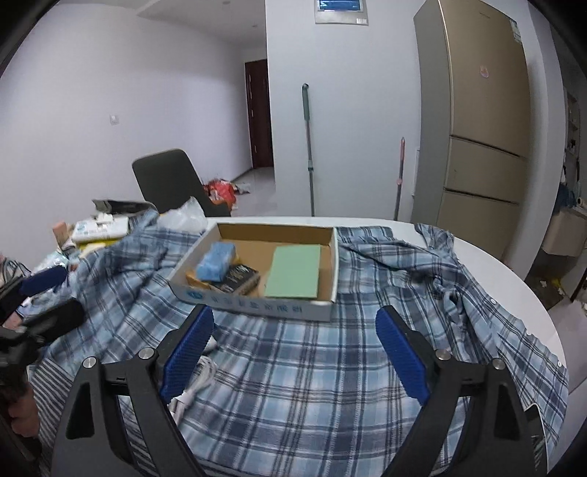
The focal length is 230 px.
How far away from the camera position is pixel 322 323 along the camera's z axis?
279mm

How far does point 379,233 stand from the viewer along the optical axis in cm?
46.3

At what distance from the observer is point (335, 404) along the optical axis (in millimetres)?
183

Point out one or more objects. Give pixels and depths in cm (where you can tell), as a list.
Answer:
- blue plaid shirt [312,367]: 22.4 cm
- tall fridge [477,128]
- plastic bag [185,217]: 48.4 cm
- mop [309,143]: 129.9 cm
- blue packet [217,261]: 32.4 cm
- open cardboard box [257,306]: 28.1 cm

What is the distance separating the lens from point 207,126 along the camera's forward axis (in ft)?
8.47

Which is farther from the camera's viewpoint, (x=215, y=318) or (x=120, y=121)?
(x=120, y=121)

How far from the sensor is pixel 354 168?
133.5 centimetres

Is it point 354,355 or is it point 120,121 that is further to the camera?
point 120,121

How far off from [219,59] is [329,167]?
2.81 m

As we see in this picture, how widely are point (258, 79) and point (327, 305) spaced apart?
4330 millimetres

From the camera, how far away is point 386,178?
51.79 inches

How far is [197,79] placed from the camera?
2.09 metres

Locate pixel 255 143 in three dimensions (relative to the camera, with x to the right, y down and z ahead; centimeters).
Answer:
(-70.6, -192.8, 393.1)

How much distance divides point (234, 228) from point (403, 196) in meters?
1.28

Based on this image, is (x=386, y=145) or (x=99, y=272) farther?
(x=386, y=145)

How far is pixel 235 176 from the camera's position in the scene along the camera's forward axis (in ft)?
11.75

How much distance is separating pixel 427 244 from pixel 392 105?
3.626 ft

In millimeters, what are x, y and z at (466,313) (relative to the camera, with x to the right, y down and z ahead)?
(232, 91, 224)
